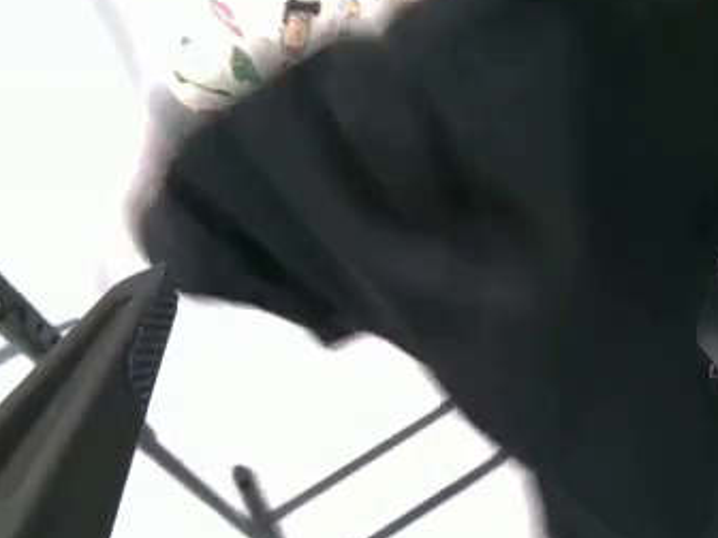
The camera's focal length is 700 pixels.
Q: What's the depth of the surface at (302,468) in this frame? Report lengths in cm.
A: 126.8 centimeters
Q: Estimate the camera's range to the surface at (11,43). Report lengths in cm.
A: 123.2 centimeters
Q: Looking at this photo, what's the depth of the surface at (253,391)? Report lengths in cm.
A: 140.2 centimeters
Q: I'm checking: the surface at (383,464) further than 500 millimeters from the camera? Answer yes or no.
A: Yes
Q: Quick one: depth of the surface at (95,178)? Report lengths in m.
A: 1.470 meters
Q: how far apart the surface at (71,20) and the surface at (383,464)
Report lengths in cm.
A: 96.8 centimeters
